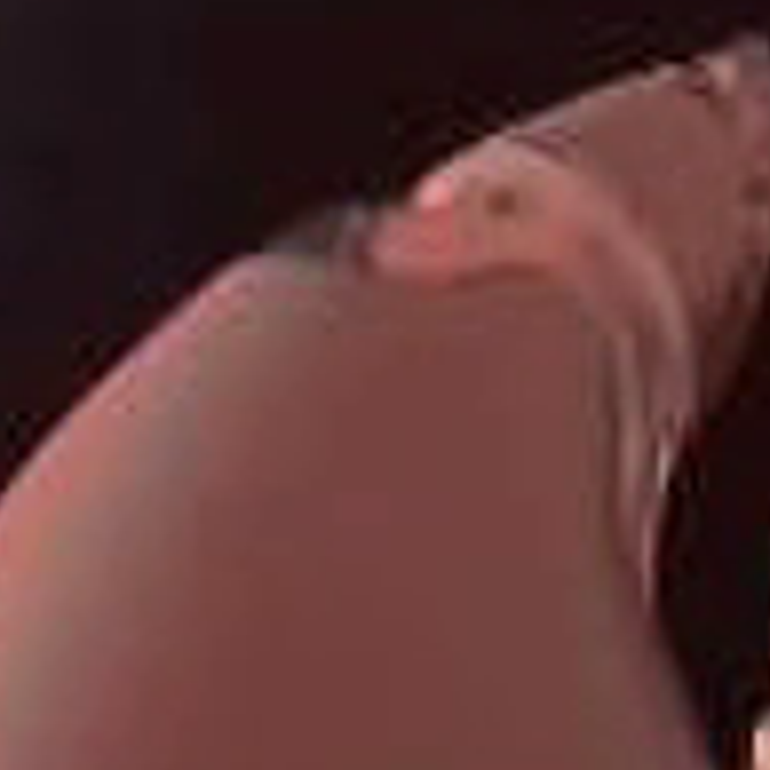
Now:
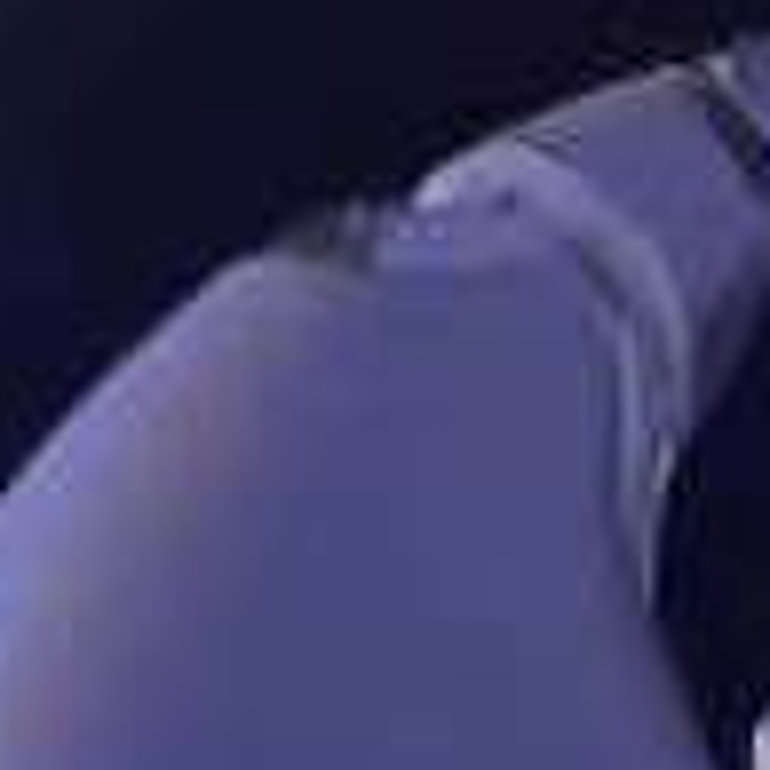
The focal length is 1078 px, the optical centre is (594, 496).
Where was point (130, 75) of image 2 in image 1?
[158, 50]
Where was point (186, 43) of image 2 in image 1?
[214, 19]
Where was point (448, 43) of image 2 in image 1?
[476, 21]
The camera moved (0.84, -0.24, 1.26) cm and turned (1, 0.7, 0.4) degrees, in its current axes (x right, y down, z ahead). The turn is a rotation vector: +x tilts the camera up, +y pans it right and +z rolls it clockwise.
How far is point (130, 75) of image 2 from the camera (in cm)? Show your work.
Match in image 1: (158, 50)
Lens distortion: too large to triangulate
Depth ~ 90.5 cm
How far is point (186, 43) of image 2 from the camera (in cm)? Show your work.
Match in image 1: (214, 19)
Lens distortion: too large to triangulate
Depth ~ 89.2 cm
